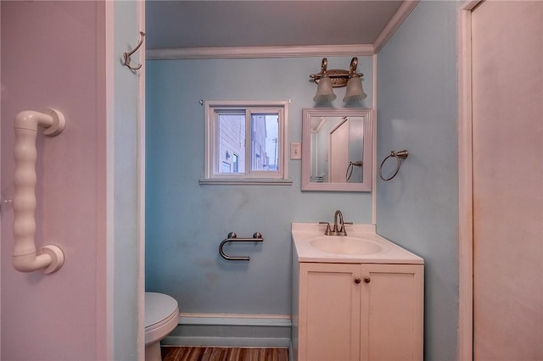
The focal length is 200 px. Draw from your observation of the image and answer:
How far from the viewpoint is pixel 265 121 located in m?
1.59

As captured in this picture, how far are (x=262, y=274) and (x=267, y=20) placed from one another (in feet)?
5.69

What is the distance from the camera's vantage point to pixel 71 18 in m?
0.54

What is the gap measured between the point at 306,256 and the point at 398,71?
1.20m

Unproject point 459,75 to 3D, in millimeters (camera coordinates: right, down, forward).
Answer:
(732, -408, 793)

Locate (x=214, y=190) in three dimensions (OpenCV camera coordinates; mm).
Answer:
(-437, 74, 1553)

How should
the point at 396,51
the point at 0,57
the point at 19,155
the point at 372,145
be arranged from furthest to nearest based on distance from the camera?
the point at 372,145 > the point at 396,51 > the point at 0,57 > the point at 19,155

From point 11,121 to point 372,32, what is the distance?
181 centimetres

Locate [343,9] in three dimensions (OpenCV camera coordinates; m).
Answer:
(0.42, -1.00, 1.19)

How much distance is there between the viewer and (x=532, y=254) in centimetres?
59

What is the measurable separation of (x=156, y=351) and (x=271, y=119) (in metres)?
1.66

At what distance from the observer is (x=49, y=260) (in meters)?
0.52

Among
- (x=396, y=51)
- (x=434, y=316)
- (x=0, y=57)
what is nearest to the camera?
(x=0, y=57)

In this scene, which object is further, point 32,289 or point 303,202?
point 303,202

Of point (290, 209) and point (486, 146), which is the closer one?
point (486, 146)

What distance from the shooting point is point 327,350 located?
94 centimetres

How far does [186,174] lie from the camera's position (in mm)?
1559

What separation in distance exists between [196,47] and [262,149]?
35.4 inches

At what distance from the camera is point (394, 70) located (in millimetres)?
1258

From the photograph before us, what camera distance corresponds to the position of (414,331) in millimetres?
947

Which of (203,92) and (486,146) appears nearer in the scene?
(486,146)

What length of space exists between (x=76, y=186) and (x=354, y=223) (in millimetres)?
1522

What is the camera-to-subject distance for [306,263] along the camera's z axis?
3.17 ft
